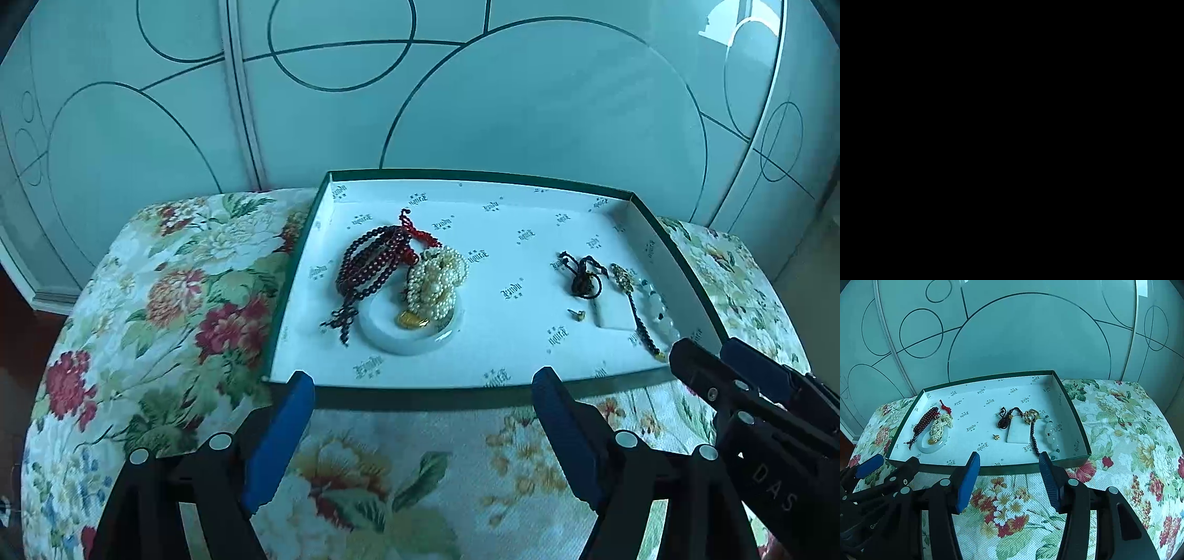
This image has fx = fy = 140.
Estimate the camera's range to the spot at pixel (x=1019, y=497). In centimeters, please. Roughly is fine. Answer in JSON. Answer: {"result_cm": 16}
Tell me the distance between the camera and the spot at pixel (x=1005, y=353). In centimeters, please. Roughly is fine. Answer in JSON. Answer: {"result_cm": 32}
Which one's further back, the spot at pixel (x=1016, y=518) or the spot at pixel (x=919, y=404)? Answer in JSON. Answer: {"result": "spot at pixel (x=919, y=404)"}
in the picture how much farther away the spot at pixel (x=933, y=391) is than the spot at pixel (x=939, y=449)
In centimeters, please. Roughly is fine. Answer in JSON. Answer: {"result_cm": 10}
